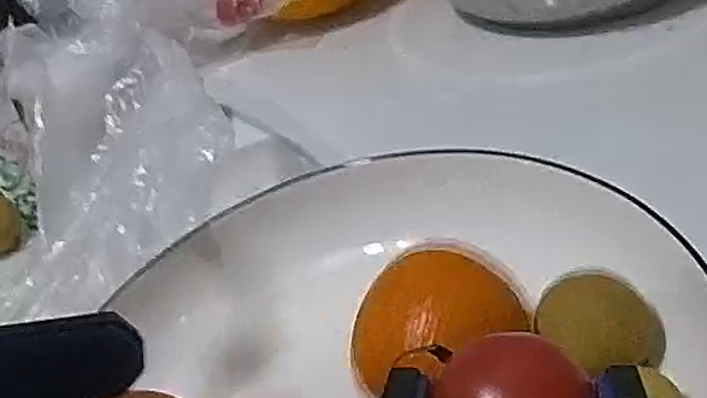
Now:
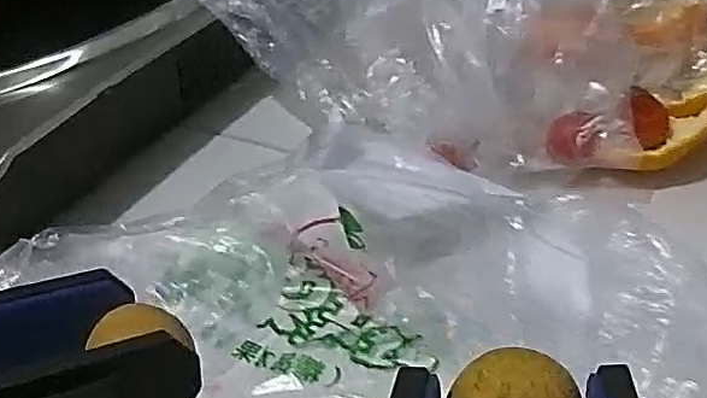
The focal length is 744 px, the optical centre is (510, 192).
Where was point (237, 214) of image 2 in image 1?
out of view
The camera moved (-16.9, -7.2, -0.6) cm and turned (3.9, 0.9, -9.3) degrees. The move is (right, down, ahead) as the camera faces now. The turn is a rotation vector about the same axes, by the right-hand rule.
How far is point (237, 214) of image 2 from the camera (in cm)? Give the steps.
Same point in image 1: out of view, so can't triangulate
Depth ≈ 33.9 cm
